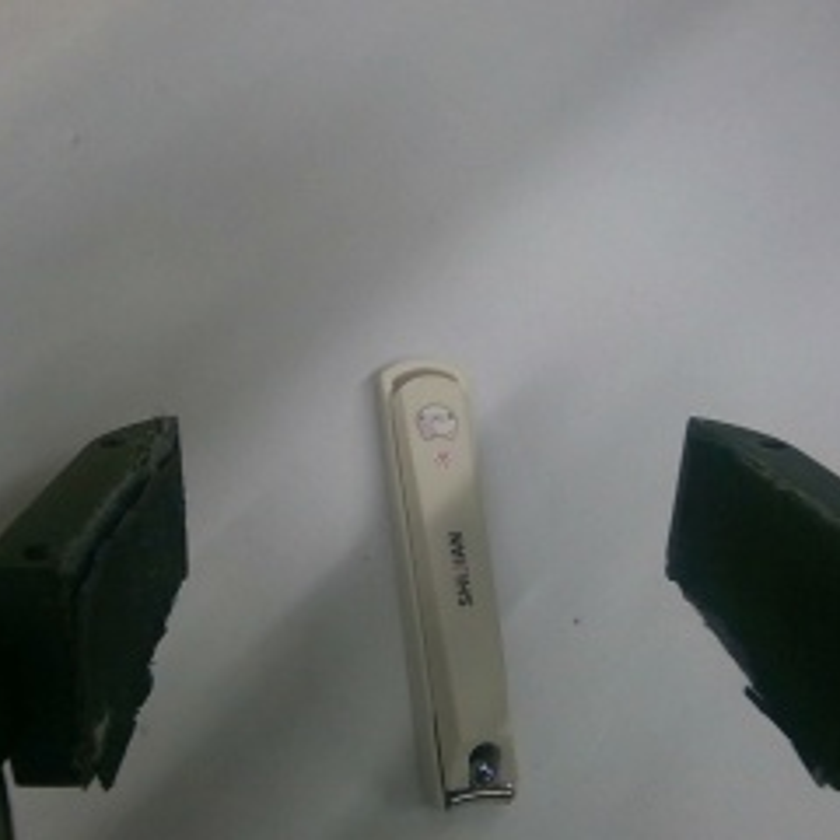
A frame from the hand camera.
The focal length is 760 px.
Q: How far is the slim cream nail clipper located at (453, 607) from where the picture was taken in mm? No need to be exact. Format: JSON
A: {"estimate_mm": 118}
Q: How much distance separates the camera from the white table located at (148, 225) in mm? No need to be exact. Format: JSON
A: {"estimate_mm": 142}
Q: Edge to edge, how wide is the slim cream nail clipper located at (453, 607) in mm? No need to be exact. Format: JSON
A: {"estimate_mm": 16}
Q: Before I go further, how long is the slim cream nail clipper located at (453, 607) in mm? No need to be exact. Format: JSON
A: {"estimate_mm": 71}
